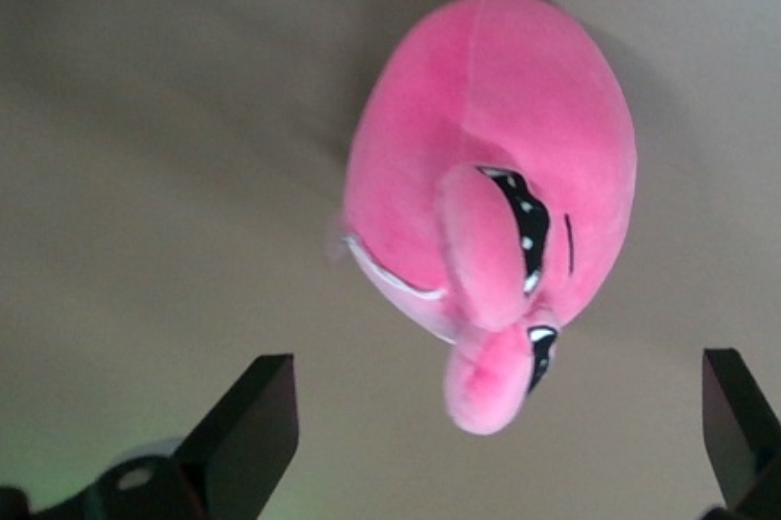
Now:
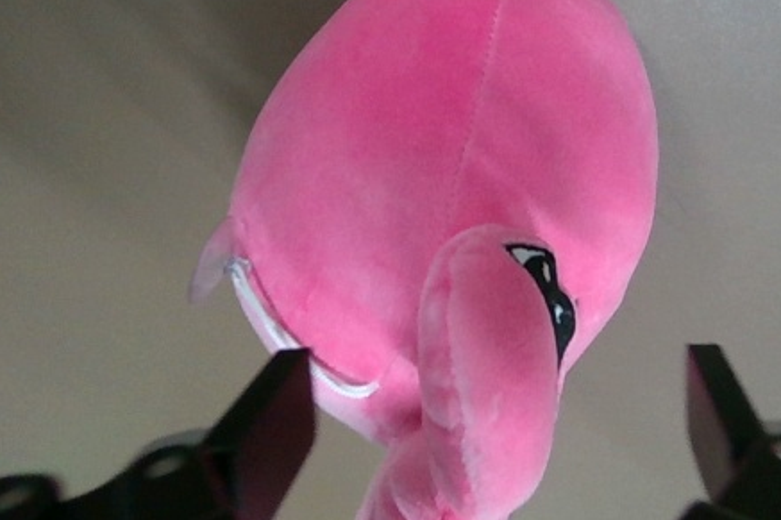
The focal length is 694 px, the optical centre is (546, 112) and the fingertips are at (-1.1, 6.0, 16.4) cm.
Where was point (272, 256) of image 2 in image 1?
[368, 226]
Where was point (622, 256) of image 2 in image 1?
[597, 180]
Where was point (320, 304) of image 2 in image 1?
[400, 247]
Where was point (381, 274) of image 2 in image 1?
[428, 216]
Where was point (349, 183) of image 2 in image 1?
[400, 166]
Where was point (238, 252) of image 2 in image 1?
[350, 230]
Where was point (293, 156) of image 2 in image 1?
[369, 161]
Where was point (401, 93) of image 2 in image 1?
[421, 104]
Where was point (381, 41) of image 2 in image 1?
[406, 77]
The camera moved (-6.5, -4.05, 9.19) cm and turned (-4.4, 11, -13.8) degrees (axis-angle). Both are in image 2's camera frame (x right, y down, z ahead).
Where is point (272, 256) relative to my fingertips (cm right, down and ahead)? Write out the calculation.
Same point in image 1: (368, 226)
Lens distortion: small
Corrected for the turn = (368, 226) rotated by (4.4, -11, 13.8) degrees = (202, 113)
Parallax in y = 113 - 256 = -143 px
Pixels from centre = 113 - 112 = 1 px
Depth = (focal length · move down - pixels from centre · move ahead) / parallax = (694 · (-4.05) - 1 · 9.19) / (-143) = (-2810.7 - 9.19) / (-143) = -2819.89 / (-143) = 19.7 cm
Right of the camera = (x - centre x) · depth / focal length = (272 - 546) · 19.7 / 694 = -7.8 cm
Down from the camera = (y - centre y) · depth / focal length = (256 - 112) · 19.7 / 694 = 4.1 cm
From the fingertips = (right, down, depth) - fingertips = (-7.8, 4.1, 19.7) - (-1.1, 6.0, 16.4) = (-6.7, -1.9, 3.3) cm
Would closing now pinch that exact spot? no
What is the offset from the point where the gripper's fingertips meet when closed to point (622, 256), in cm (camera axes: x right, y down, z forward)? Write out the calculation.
Same point in image 1: (597, 180)
Lens distortion: small
Corrected for the turn = (597, 180) rotated by (4.4, -11, 13.8) degrees = (453, 121)
Parallax in x = 453 - 622 = -169 px
Pixels from centre = 453 - 546 = -93 px
Depth = (focal length · move right - pixels from centre · move ahead) / parallax = (694 · (-6.5) - (-93) · 9.19) / (-169) = (-4511 - (-854.67)) / (-169) = -3656.33 / (-169) = 21.6 cm
Right of the camera = (x - centre x) · depth / focal length = (622 - 546) · 21.6 / 694 = 2.4 cm
Down from the camera = (y - centre y) · depth / focal length = (256 - 112) · 21.6 / 694 = 4.5 cm
From the fingertips = (right, down, depth) - fingertips = (2.4, 4.5, 21.6) - (-1.1, 6.0, 16.4) = (3.5, -1.5, 5.2) cm
Would closing now pinch that exact spot? no
